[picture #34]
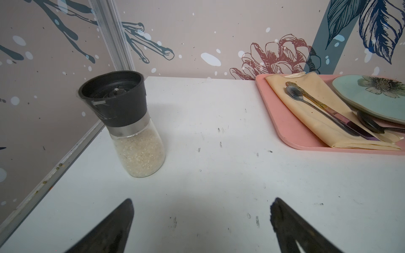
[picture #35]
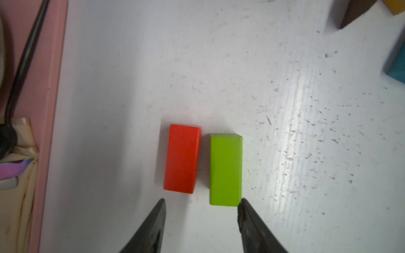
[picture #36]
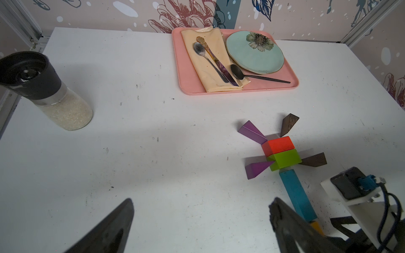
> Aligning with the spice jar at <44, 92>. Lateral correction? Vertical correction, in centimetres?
23.5 cm left / 3.1 cm up
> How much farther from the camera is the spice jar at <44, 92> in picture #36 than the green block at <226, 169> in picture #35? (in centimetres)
8.1 cm
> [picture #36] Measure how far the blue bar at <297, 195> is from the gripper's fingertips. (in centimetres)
29.1 cm
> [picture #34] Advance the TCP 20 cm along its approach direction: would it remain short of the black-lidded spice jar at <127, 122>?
No
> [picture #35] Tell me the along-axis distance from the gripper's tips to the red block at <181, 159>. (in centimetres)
4.3 cm
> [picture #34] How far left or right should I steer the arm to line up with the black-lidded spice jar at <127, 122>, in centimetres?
8.1 cm left
